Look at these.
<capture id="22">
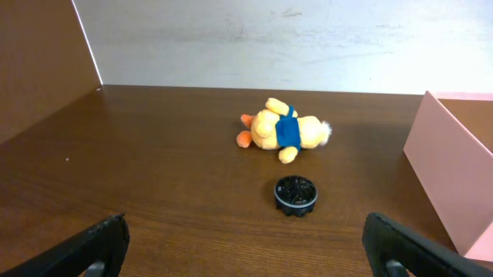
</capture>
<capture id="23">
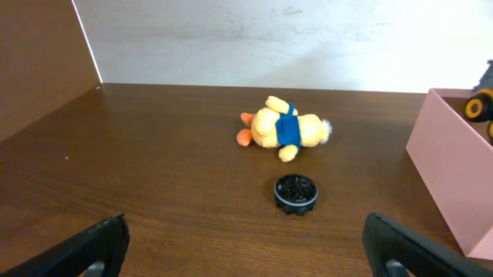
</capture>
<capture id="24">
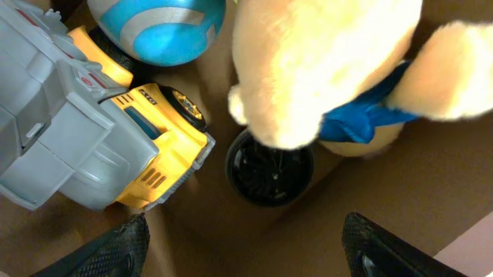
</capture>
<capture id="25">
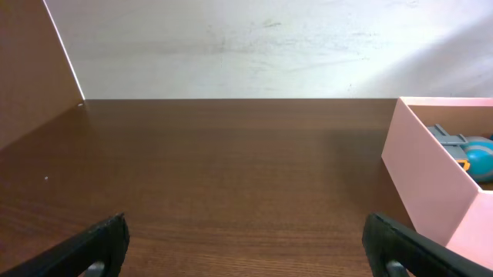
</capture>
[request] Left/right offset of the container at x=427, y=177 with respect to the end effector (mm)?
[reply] Right by 192 millimeters.
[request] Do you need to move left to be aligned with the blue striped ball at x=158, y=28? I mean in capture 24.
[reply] Yes.
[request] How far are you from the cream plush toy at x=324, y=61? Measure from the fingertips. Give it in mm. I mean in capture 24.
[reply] 65 millimeters.
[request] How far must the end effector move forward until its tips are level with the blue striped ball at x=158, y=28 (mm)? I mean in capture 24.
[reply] 31 millimeters.
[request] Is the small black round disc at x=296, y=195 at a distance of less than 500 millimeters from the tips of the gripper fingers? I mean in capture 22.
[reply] Yes.
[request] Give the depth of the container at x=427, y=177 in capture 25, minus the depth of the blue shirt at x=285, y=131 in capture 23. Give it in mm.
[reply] -109 millimeters.
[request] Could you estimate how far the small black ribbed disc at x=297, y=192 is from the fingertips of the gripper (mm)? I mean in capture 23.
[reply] 216 millimeters.
